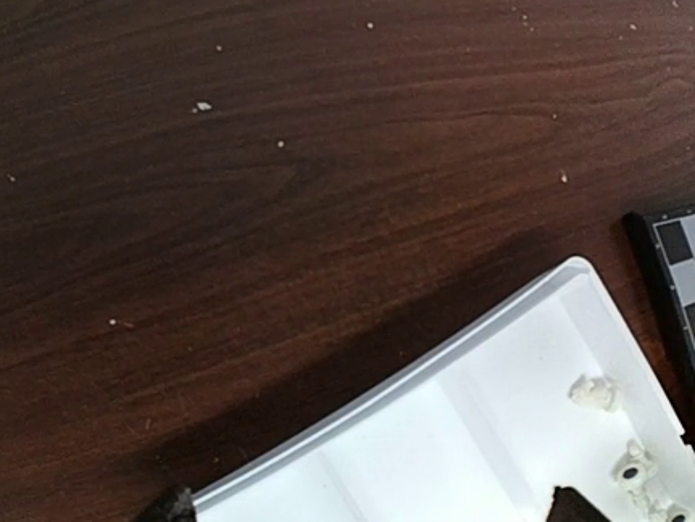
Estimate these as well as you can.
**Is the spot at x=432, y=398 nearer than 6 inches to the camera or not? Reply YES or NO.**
NO

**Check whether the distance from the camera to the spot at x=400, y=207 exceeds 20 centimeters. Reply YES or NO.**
YES

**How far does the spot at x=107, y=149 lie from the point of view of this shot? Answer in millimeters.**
It's 298 millimeters away.

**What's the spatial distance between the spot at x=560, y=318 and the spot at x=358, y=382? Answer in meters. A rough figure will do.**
Estimated: 0.14 meters.

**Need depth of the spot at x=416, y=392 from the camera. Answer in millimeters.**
Somewhere near 292 millimeters.

